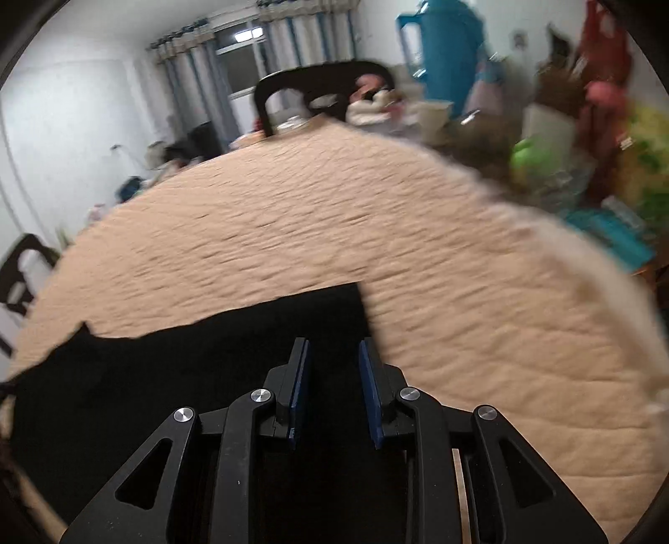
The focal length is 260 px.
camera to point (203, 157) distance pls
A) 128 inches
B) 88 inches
A
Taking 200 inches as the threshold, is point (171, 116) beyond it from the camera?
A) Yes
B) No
B
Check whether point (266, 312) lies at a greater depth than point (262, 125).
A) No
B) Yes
A
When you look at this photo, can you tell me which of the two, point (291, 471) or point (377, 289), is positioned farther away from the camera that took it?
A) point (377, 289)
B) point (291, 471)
A
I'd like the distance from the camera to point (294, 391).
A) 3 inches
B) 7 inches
A
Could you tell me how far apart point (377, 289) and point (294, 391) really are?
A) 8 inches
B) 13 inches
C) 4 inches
C
